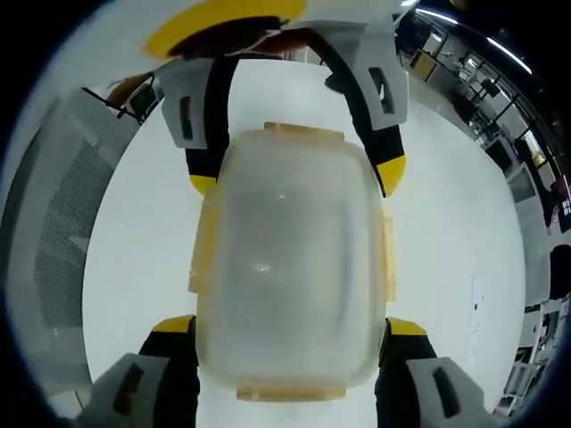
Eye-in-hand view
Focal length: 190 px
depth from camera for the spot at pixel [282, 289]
~5.8 inches.

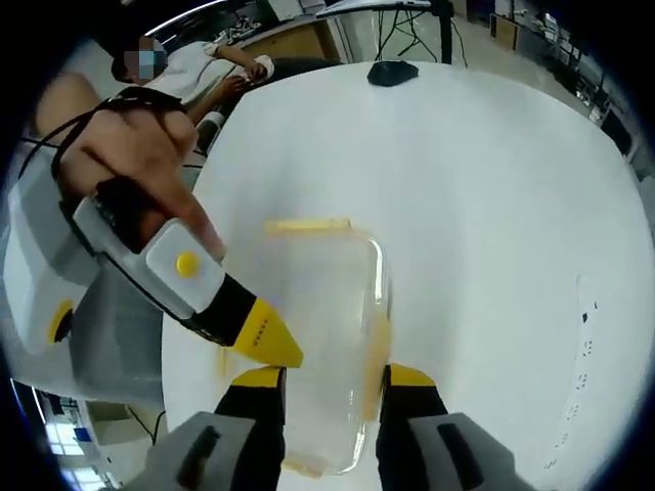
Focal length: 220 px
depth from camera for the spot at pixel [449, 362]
~6.1 inches.

